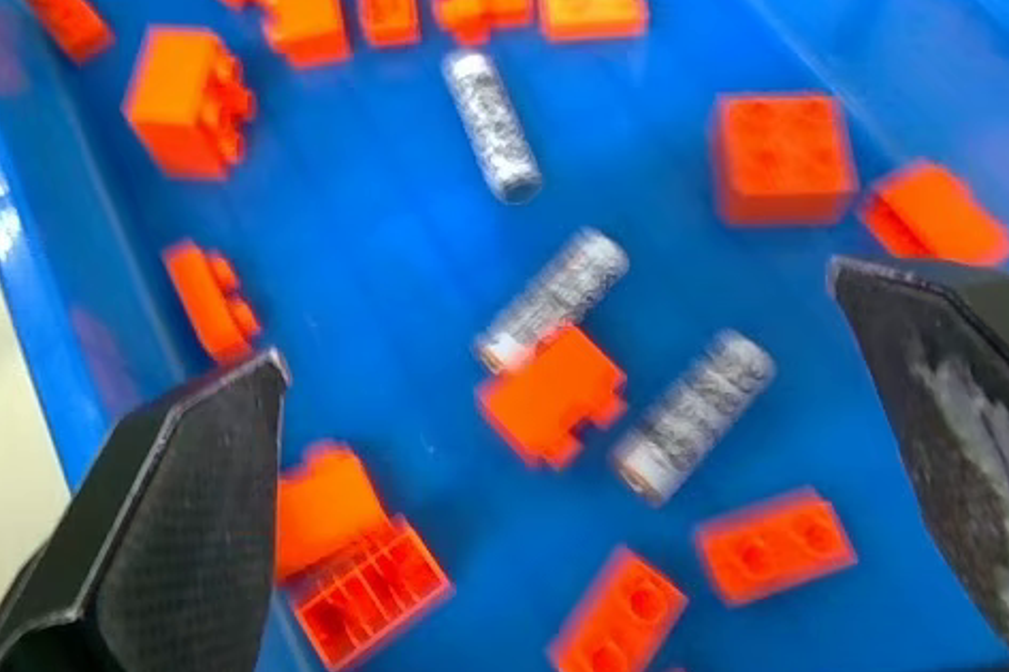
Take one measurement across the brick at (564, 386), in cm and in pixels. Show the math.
Actual size: about 3.1 cm
Edges: (506, 442), (602, 351)
Apparent size = sqrt((602 - 506)^2 + (442 - 351)^2) = 132 px
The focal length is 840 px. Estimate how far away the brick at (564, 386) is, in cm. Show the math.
Distance from the camera = focal length * actual size / apparent size = 840 * 3.1 / 132 = 19.7 cm
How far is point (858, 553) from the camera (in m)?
0.19
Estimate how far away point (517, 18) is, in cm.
25.1
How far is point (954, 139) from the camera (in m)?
0.21
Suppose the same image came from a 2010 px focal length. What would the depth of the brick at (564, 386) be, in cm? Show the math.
Distance from the camera = focal length * actual size / apparent size = 2010 * 3.1 / 132 = 47.2 cm
